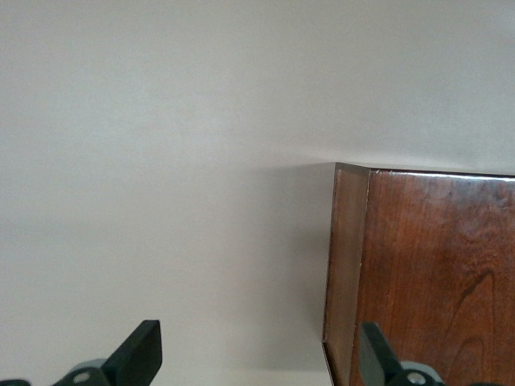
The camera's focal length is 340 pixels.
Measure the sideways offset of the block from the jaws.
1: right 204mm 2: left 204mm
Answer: 1
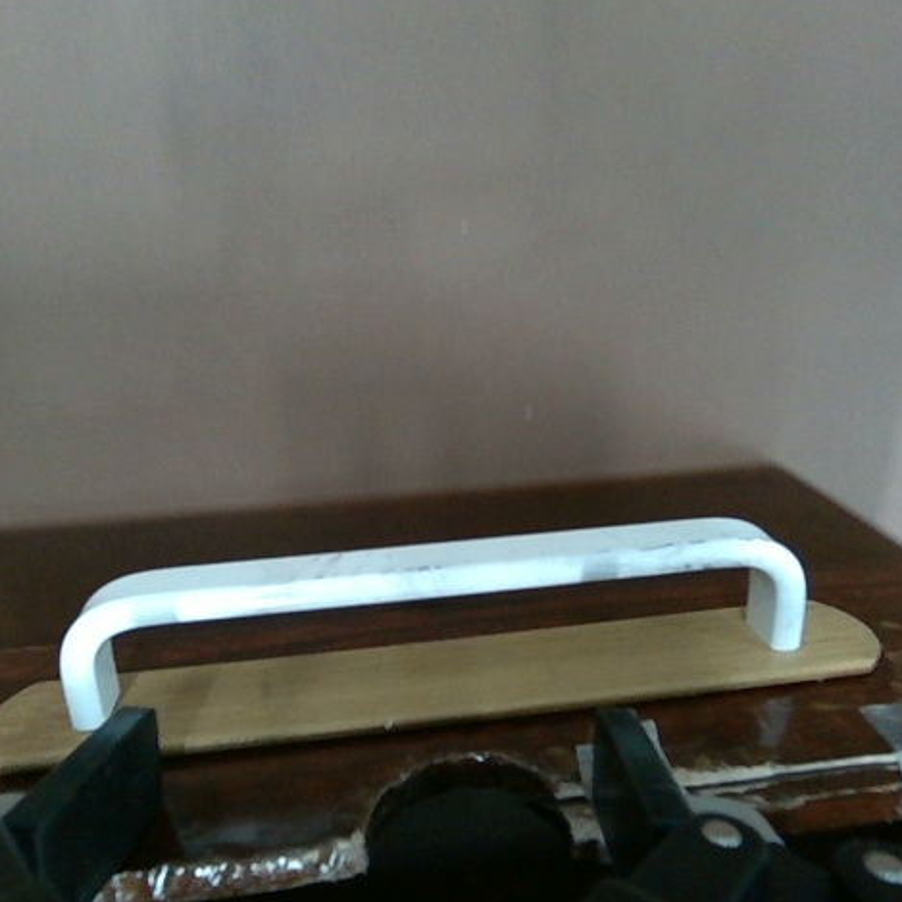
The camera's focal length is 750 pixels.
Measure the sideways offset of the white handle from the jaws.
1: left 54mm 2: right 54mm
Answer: 2
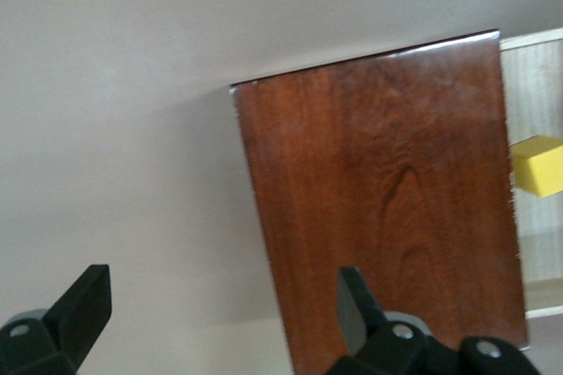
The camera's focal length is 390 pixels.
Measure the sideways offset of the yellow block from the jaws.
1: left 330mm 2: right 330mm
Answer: 2
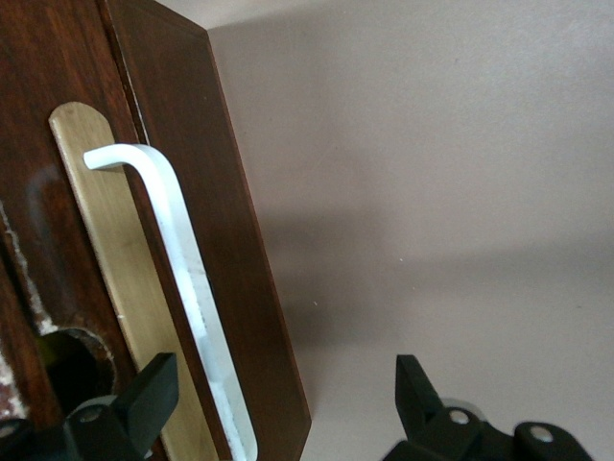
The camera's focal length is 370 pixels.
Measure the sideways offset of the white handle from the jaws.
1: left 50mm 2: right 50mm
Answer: 1
